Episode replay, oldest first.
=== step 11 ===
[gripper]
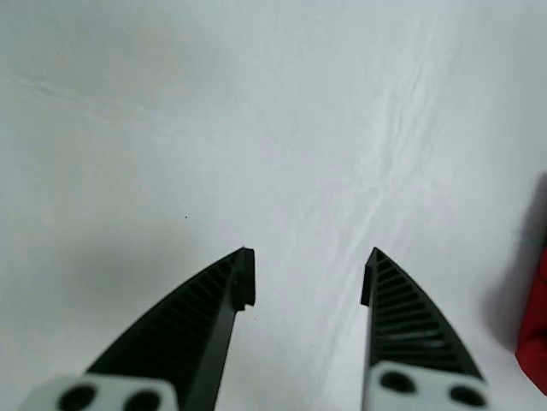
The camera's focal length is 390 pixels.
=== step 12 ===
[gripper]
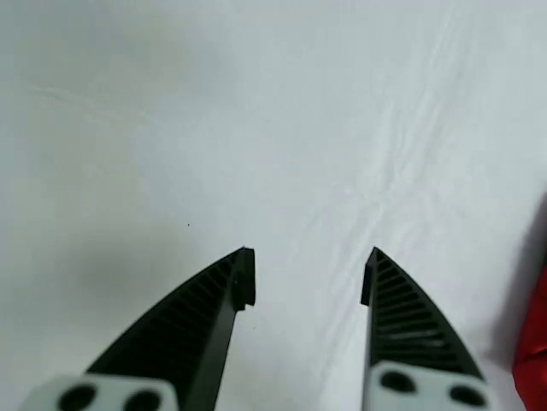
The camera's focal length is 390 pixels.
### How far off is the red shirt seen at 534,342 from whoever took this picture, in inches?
8.9 in

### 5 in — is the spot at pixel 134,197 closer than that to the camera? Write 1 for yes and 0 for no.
0

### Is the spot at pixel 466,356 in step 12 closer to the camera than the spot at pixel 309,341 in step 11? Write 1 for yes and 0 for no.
1

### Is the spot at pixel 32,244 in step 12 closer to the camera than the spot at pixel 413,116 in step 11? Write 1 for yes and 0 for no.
0

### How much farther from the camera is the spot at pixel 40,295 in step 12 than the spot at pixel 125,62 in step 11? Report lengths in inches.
1.3 in

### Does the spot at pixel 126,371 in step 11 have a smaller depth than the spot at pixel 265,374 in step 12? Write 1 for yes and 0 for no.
1

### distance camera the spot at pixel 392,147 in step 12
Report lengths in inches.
8.9 in

